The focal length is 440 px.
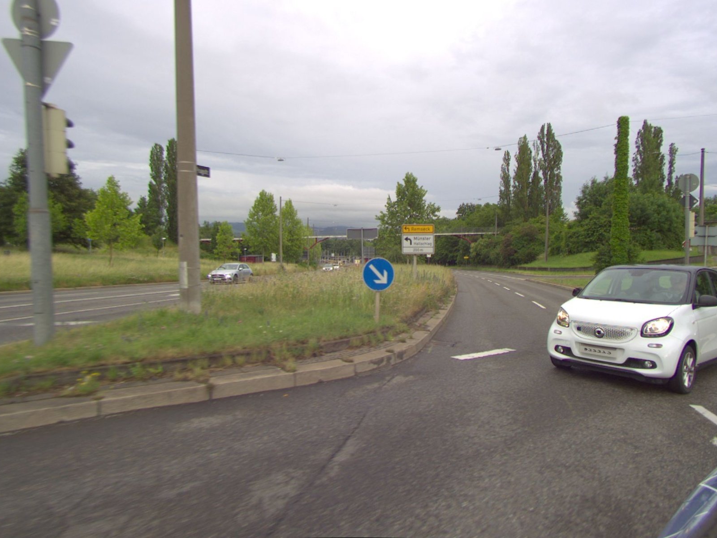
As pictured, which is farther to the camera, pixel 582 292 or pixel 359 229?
pixel 359 229

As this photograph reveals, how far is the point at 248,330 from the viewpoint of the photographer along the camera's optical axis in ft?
20.9

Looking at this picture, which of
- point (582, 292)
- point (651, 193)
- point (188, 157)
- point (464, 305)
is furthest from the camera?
point (651, 193)

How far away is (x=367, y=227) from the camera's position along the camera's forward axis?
26815 millimetres

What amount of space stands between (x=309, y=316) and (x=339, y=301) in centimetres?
180

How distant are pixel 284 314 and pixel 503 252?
69790 millimetres

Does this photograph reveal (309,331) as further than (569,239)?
No

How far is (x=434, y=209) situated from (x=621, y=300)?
139 feet

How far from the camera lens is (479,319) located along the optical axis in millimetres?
11732

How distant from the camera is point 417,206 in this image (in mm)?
47529

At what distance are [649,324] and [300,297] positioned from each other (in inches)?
273

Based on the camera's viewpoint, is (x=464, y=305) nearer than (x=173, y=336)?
No

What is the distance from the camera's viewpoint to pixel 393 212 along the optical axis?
158 feet

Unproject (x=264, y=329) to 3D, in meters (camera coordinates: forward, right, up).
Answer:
(6.75, -1.43, -0.88)

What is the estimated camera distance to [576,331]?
239 inches

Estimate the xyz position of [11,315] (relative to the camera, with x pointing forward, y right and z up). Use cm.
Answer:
(1067, -833, -107)

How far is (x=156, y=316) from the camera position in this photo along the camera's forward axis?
7.72 meters

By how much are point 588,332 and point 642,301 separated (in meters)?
0.75

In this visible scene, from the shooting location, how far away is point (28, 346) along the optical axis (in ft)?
17.2

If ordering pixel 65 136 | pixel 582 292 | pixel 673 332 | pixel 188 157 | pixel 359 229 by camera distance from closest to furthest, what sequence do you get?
pixel 673 332 < pixel 65 136 < pixel 582 292 < pixel 188 157 < pixel 359 229

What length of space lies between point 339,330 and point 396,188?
4160 centimetres

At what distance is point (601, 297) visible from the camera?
622cm

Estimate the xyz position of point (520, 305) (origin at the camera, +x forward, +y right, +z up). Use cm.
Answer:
(1624, 588, -129)
